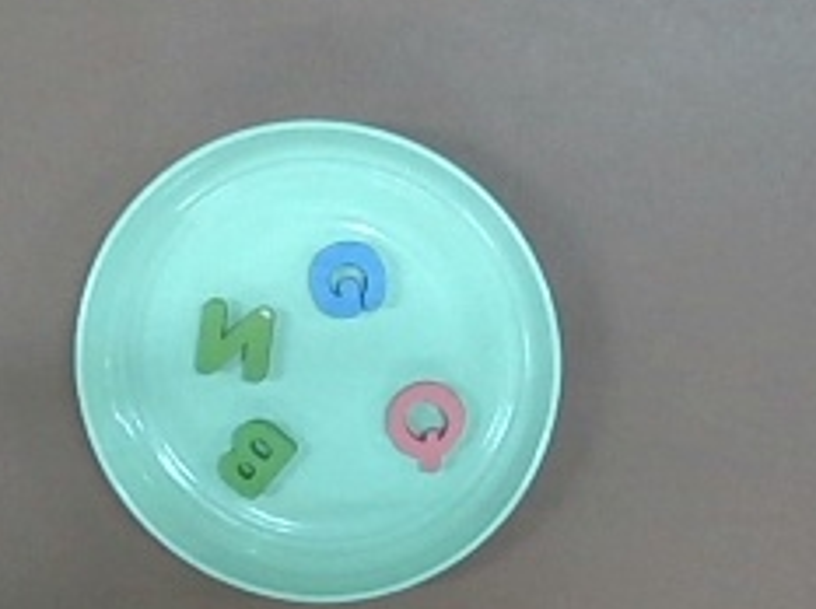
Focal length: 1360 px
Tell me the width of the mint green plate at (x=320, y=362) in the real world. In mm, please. 196 millimeters
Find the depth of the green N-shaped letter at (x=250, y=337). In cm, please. It's roughly 57.1 centimeters from the lens.
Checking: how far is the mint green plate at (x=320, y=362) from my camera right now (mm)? Close to 575 millimeters.
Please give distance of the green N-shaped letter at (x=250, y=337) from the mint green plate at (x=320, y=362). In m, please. I get 0.031 meters.
